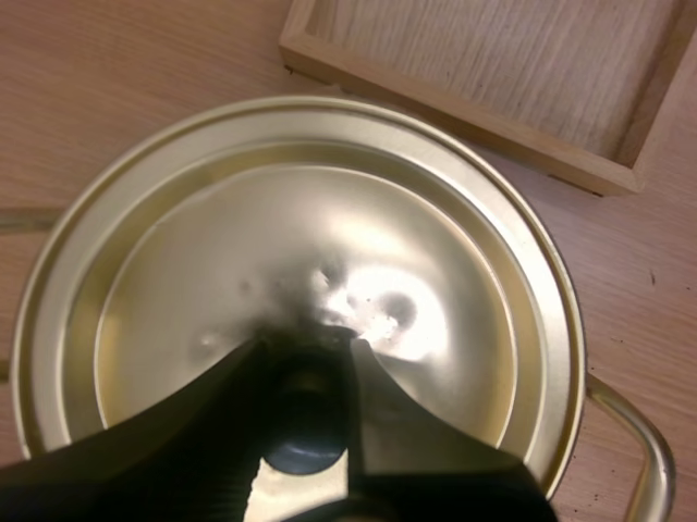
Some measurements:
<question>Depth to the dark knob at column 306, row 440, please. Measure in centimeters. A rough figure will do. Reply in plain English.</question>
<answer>The dark knob at column 306, row 440 lies at roughly 11 cm from the camera.</answer>
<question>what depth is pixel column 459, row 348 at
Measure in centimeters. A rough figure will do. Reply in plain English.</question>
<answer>Pixel column 459, row 348 sits 13 cm from the camera.</answer>
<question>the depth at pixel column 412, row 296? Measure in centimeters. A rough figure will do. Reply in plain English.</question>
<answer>Pixel column 412, row 296 is at a depth of 13 cm.</answer>
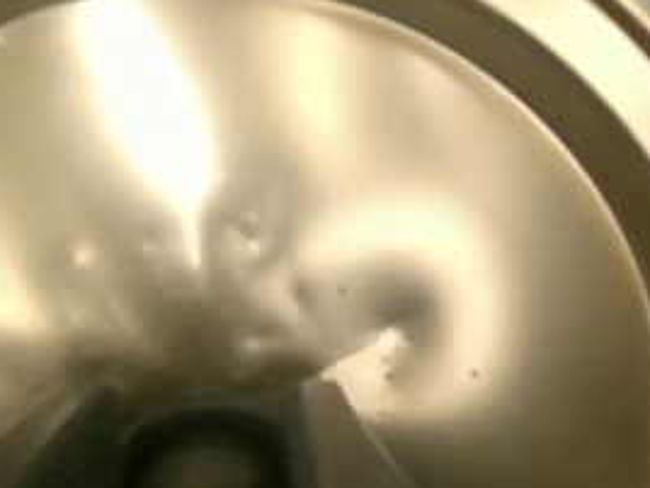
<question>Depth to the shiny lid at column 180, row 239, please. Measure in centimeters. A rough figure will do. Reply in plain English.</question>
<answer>The shiny lid at column 180, row 239 lies at roughly 13 cm from the camera.</answer>
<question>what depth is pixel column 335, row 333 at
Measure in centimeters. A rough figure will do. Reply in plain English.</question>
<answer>Pixel column 335, row 333 sits 14 cm from the camera.</answer>
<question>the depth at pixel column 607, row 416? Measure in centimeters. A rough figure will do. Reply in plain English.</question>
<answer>Pixel column 607, row 416 is at a depth of 14 cm.</answer>
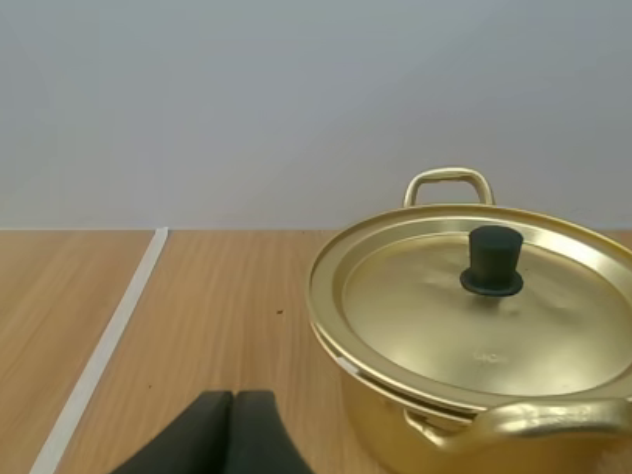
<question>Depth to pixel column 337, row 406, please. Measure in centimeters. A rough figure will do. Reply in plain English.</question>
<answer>Pixel column 337, row 406 lies at roughly 32 cm from the camera.</answer>
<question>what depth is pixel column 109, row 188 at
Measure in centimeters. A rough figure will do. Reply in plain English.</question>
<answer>Pixel column 109, row 188 sits 49 cm from the camera.</answer>
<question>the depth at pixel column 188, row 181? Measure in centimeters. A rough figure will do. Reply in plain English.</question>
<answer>Pixel column 188, row 181 is at a depth of 48 cm.</answer>
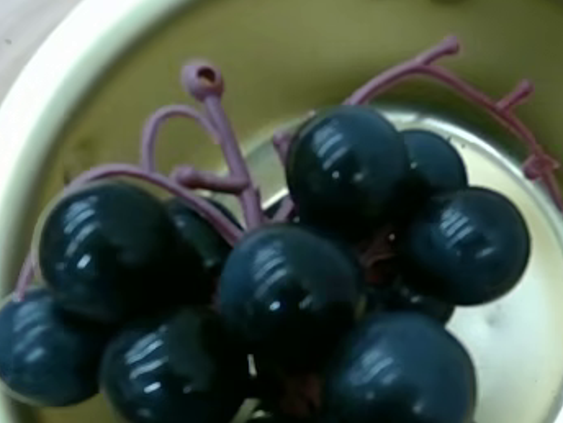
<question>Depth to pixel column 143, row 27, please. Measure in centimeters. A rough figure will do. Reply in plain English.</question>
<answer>Pixel column 143, row 27 lies at roughly 13 cm from the camera.</answer>
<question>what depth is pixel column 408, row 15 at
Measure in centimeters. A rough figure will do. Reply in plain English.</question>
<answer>Pixel column 408, row 15 sits 15 cm from the camera.</answer>
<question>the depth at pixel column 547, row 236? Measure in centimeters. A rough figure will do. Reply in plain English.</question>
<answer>Pixel column 547, row 236 is at a depth of 18 cm.</answer>
